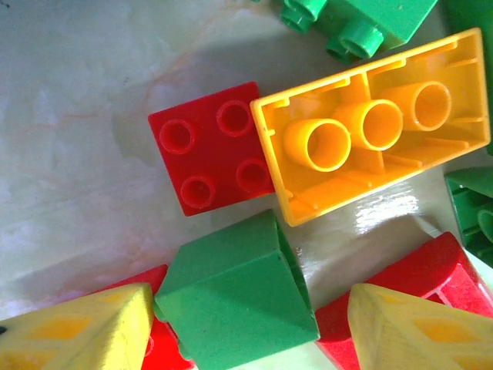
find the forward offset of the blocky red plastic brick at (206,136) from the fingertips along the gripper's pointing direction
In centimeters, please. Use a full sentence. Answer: The fingertips would come level with the blocky red plastic brick at (206,136) after a forward move of 0.8 cm.
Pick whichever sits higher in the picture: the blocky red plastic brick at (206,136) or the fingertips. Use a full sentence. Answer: In the picture, the blocky red plastic brick at (206,136) appears higher than the fingertips.
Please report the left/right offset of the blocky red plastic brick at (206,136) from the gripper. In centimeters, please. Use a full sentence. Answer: The side offset from the fingertips to the blocky red plastic brick at (206,136) works out to 1.2 cm left.
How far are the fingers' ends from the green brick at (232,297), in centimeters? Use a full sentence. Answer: Distance from the claw tips to the green brick at (232,297) is estimated at 1.2 cm.
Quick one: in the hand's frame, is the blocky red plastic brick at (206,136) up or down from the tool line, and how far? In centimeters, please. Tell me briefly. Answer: Shift 4.4 cm up.
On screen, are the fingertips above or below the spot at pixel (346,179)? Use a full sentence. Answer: The fingertips appear below the spot at pixel (346,179) in the image.
